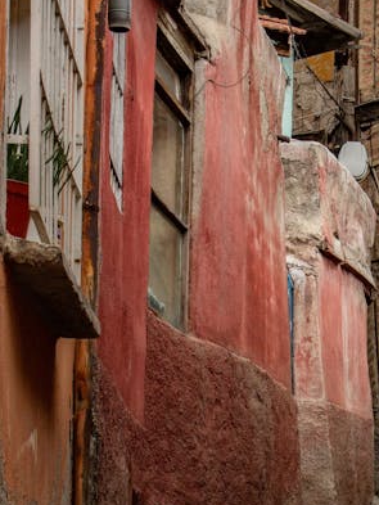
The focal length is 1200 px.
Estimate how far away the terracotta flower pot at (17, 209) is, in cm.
337.9
